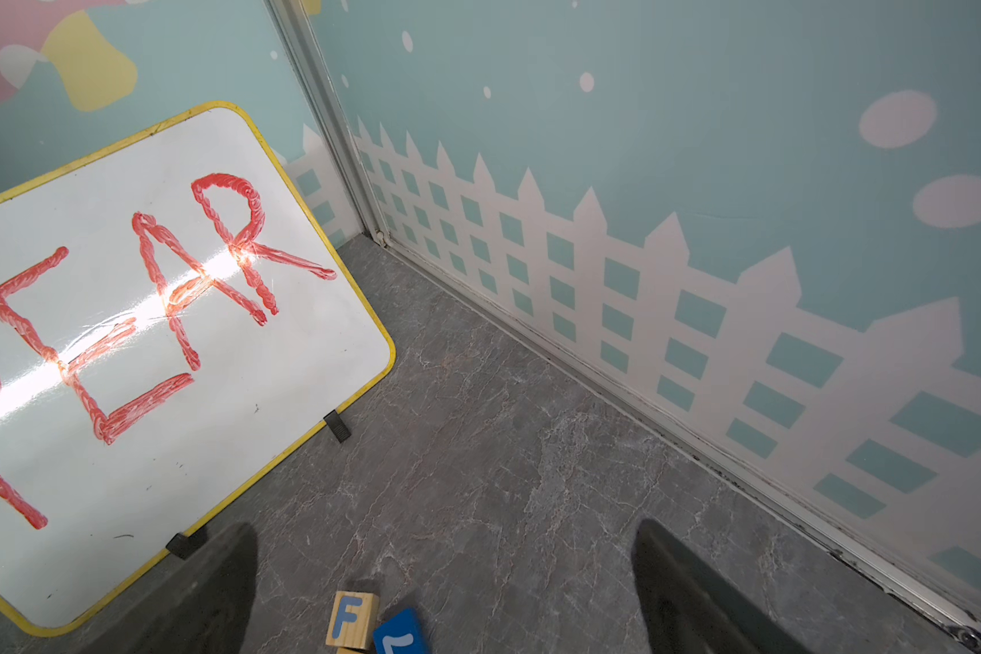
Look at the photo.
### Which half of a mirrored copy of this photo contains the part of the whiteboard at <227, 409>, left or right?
Right

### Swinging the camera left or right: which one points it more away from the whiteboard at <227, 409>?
Right

